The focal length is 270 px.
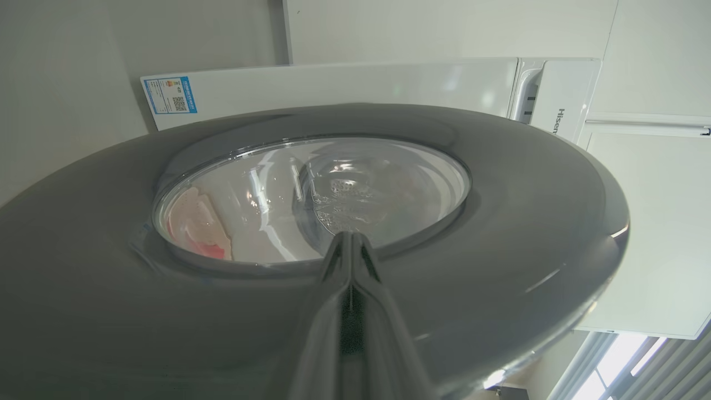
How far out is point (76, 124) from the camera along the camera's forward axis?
450 mm

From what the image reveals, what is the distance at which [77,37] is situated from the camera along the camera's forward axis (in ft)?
1.47

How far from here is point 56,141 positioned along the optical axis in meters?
0.42

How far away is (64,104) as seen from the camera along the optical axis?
431mm

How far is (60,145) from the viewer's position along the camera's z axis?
0.42 meters

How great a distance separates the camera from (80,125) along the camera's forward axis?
0.46 meters

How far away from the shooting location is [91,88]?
471 mm

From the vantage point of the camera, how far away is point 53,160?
415 millimetres

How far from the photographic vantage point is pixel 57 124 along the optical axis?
0.42m
